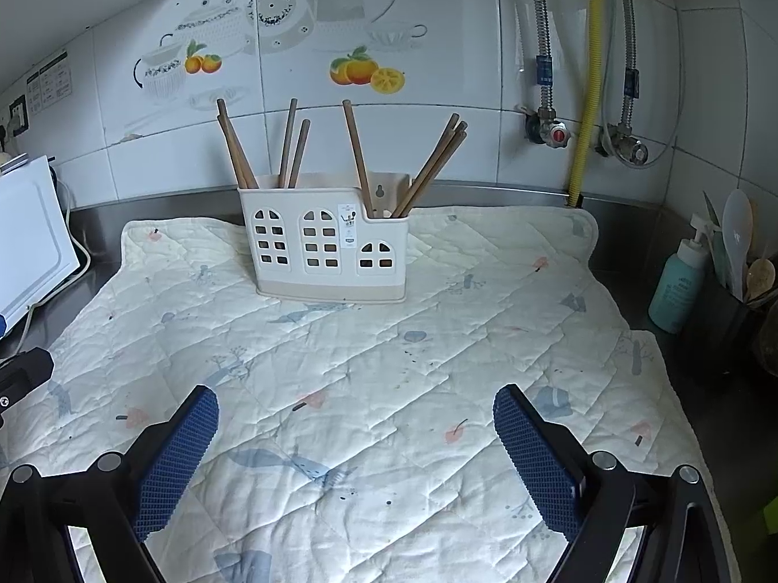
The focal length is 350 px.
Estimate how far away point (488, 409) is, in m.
0.28
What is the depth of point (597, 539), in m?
0.04
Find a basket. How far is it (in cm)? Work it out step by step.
Pixel: (314, 244)
Endpoints: (249, 237), (406, 237)
Apparent span = 406 - 249 = 157 px
Actual span: about 18.6 cm
Depth = focal length * actual span / apparent span = 350 * 18.6 / 157 = 41.5 cm
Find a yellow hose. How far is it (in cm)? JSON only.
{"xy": [582, 161], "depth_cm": 40.1}
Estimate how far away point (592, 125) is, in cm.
36.9
